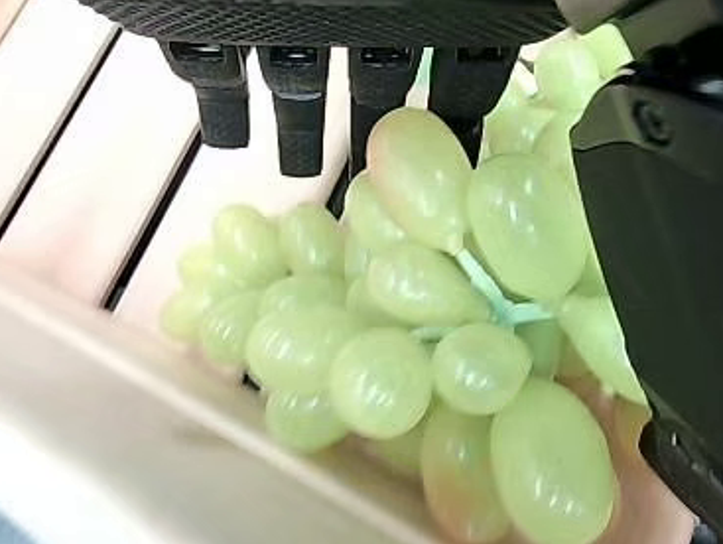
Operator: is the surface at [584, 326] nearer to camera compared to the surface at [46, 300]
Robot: yes
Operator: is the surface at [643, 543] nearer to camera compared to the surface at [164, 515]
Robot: no
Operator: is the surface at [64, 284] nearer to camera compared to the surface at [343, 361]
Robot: no
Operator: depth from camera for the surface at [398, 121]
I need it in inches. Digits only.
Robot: 5.6
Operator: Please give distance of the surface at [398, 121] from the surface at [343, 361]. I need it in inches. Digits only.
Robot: 2.3
